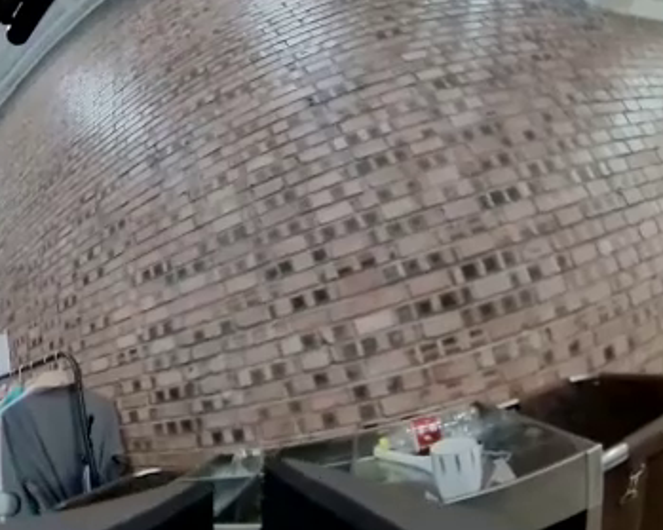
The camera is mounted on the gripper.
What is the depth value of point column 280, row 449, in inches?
Approximately 28.2 in.
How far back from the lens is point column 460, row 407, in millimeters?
Approximately 662 mm.
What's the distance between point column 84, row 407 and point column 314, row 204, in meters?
Looks like 1.043 m.
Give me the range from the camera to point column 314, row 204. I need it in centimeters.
96.2 cm, roughly.
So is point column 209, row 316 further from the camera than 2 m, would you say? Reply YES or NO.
NO
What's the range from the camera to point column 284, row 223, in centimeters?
95.5 cm or so.
